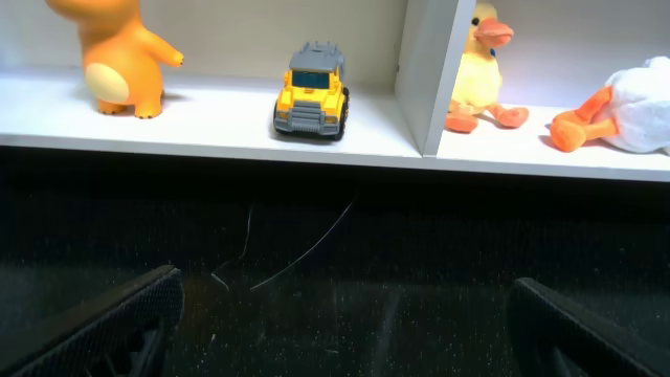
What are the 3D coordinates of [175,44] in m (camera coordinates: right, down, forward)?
(-0.202, -0.190, 0.442)

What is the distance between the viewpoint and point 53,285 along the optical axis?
270 millimetres

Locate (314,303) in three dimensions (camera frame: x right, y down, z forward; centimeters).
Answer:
(-1.2, 9.1, 27.1)

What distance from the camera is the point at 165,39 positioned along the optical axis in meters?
0.438

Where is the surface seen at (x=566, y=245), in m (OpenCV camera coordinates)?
(0.245, 0.058, 0.346)

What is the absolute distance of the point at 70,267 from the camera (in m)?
0.286

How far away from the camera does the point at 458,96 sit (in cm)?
34.6

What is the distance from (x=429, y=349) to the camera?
24.4 cm

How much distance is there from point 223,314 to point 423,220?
222 mm

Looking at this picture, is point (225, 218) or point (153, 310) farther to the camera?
point (225, 218)

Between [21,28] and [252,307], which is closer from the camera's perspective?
[252,307]

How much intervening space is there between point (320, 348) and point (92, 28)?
1.019 feet

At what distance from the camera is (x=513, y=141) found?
33.6cm

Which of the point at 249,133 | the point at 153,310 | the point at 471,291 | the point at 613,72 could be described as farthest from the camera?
the point at 613,72

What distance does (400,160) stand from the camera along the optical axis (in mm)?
303

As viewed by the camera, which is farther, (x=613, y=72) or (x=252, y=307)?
(x=613, y=72)

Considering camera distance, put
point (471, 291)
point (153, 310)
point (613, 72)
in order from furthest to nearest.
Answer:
1. point (613, 72)
2. point (471, 291)
3. point (153, 310)

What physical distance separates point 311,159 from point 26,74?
1.308 feet

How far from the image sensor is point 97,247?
30.6 cm

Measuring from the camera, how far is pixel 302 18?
423mm

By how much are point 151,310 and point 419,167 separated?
0.261 m

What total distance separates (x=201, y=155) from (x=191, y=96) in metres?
0.125

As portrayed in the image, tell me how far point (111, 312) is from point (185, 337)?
0.631 feet
